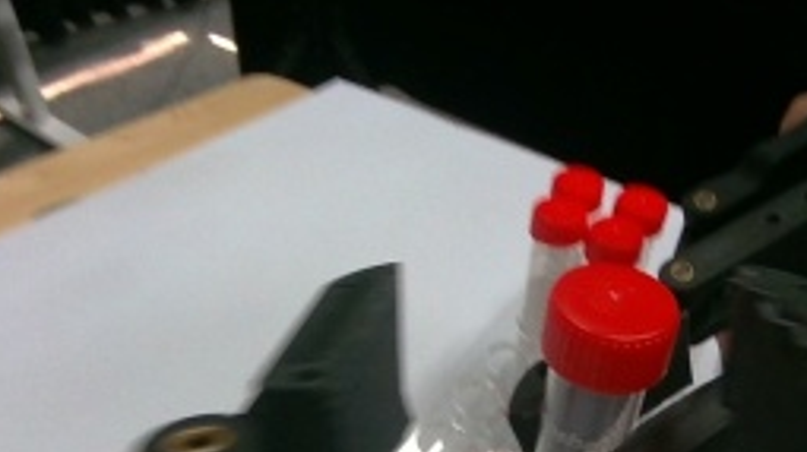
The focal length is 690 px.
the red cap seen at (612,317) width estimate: 1 in.
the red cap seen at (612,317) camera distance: 5 in.
